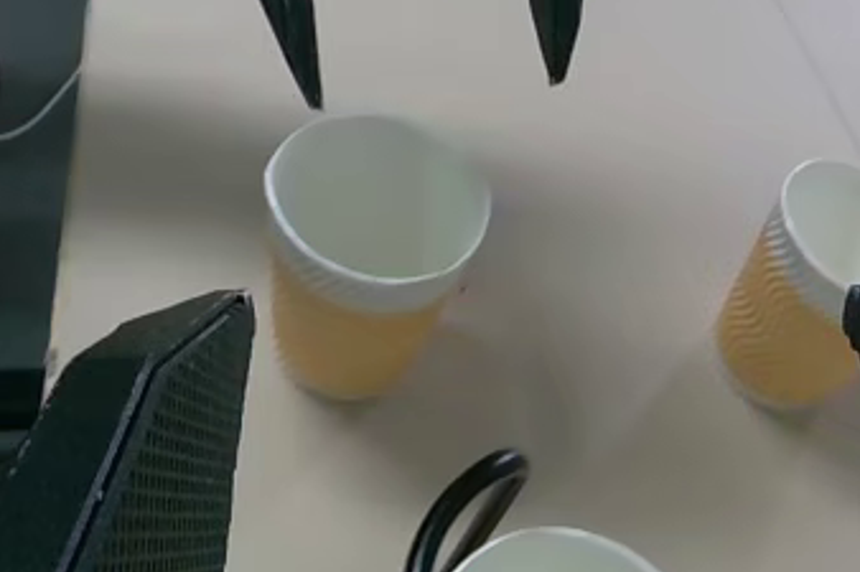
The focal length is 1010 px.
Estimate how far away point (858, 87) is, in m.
0.583
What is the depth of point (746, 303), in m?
0.395
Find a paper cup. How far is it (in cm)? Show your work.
Pixel: (382, 214)
Endpoints: (377, 118), (377, 395)
Size in the image = 395 - 118 = 277 px
Physical size ≈ 10.1 cm
Distance from the camera = focal length × physical size / size in the image = 1010 × 10.1 / 277 = 36.8 cm
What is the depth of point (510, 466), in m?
0.227
